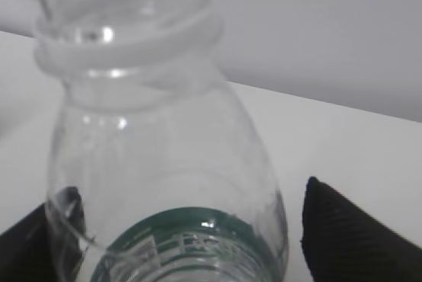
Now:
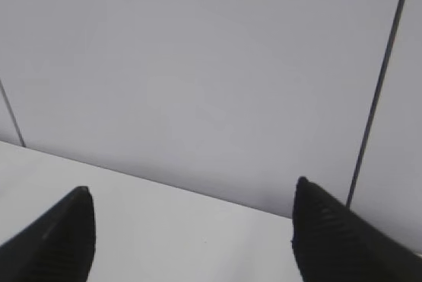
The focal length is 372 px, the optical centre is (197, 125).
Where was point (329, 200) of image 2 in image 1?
on the gripper
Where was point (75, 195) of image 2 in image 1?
on the gripper
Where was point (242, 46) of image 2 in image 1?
out of view
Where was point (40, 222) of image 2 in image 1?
on the gripper
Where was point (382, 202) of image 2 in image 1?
out of view
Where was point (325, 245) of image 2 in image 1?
on the gripper
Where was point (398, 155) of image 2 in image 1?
out of view
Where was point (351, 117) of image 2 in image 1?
out of view
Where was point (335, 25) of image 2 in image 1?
out of view
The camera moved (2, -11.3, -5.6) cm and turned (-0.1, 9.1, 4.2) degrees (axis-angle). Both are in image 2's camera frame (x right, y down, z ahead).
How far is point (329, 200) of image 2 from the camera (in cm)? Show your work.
Same point in image 1: it moves with the camera, so can't triangulate
Depth by eye ≈ 10.4 cm
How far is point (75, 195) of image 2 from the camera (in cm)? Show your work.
Same point in image 1: it moves with the camera, so can't triangulate
Depth by eye ≈ 10.7 cm
